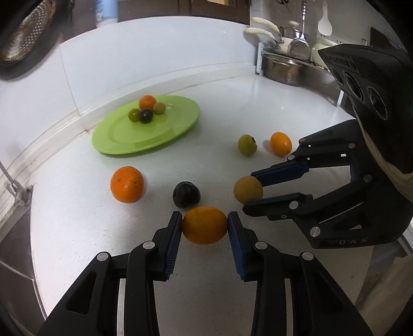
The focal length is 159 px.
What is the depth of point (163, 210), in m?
0.162
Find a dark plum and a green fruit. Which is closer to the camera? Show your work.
Dark plum: at (186, 194), depth ≈ 15.1 cm
Green fruit: at (246, 144), depth ≈ 20.1 cm
Compare the depths: 15.1 < 20.1
Closer: dark plum
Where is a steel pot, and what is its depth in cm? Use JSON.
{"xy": [283, 70], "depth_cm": 47.6}
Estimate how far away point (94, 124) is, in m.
0.306
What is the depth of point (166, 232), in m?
0.091
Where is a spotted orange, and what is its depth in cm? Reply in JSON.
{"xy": [126, 184], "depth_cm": 14.9}
